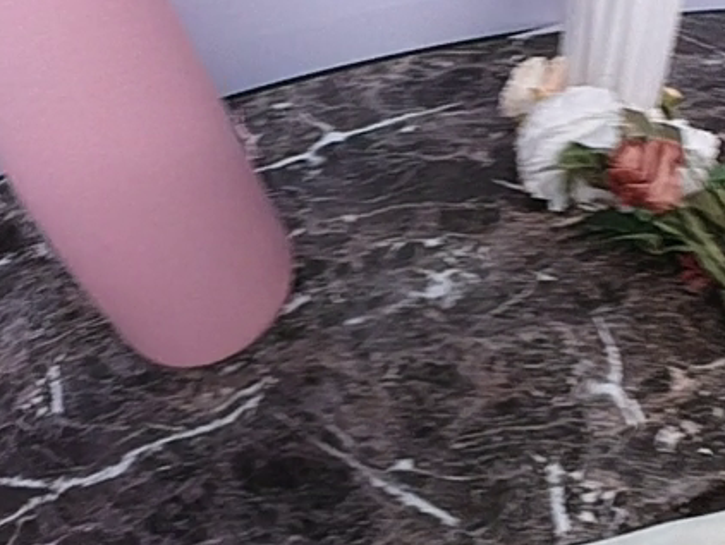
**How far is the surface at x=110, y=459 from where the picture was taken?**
about 32.3 centimetres

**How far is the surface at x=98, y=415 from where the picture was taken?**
about 34.2 centimetres

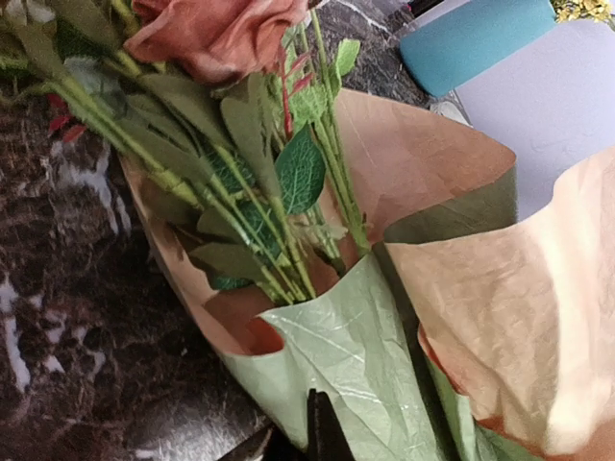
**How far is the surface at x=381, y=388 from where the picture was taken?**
about 14.6 centimetres

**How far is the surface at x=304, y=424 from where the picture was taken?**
about 7.4 centimetres

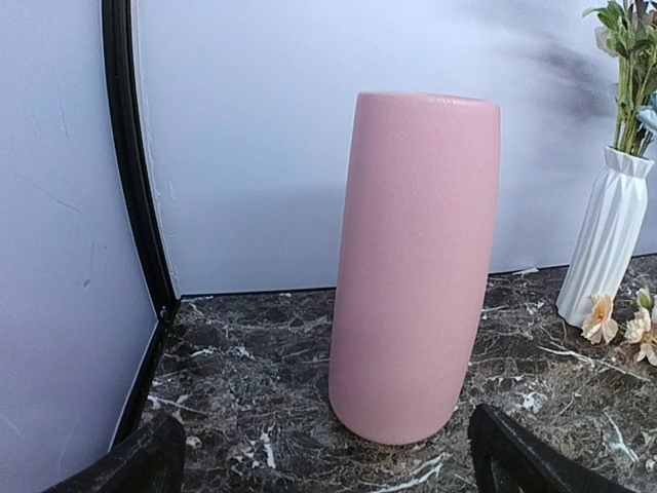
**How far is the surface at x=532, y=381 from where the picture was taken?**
about 32.2 centimetres

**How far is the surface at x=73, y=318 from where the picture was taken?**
about 28.2 centimetres

